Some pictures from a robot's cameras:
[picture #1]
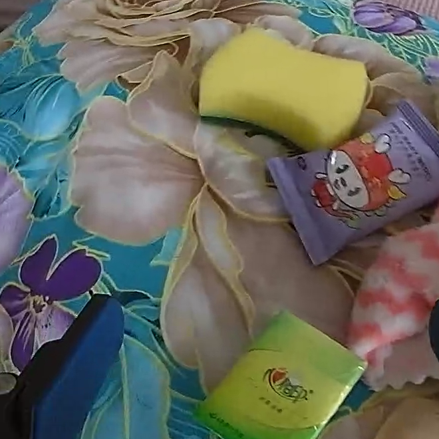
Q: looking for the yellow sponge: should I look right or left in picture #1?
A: right
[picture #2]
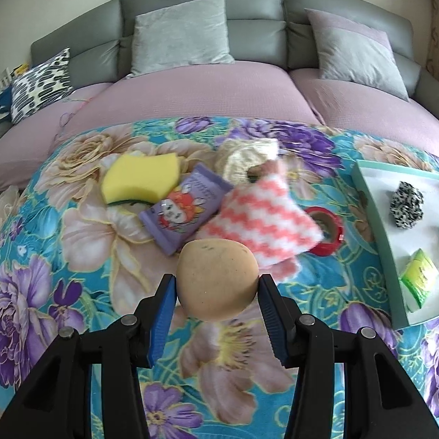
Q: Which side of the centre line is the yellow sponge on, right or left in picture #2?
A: left
